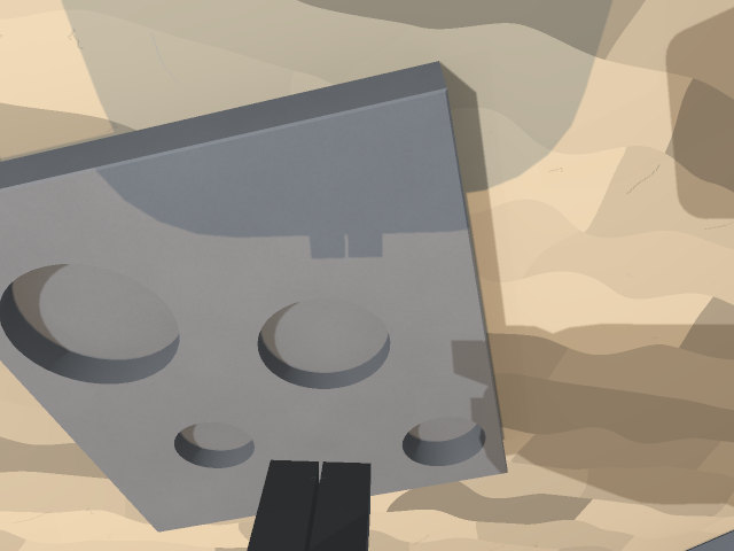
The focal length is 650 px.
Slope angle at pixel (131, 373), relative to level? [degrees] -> 90
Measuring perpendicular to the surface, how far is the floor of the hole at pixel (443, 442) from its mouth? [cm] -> 1
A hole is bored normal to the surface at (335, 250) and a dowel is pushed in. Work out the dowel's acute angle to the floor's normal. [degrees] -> 0
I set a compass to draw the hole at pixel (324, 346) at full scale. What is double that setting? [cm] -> 3
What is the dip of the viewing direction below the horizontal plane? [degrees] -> 49
